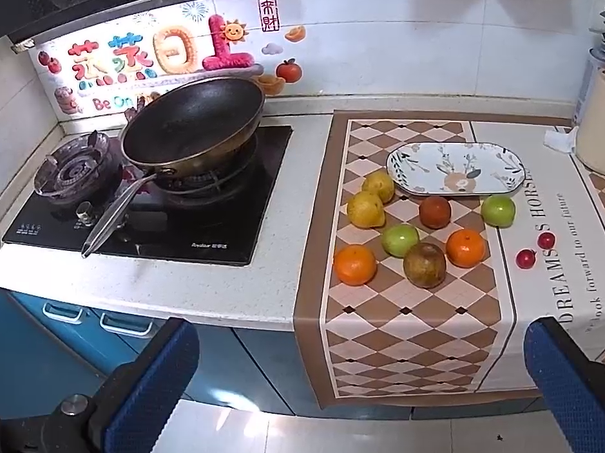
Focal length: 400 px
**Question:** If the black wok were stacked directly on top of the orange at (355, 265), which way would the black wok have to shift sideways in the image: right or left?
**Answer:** Right

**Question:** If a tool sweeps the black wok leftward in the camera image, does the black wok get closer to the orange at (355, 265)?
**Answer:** No

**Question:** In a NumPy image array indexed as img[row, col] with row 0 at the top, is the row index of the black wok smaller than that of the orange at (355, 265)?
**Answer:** Yes

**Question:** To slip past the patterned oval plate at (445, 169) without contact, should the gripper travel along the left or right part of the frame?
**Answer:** Left

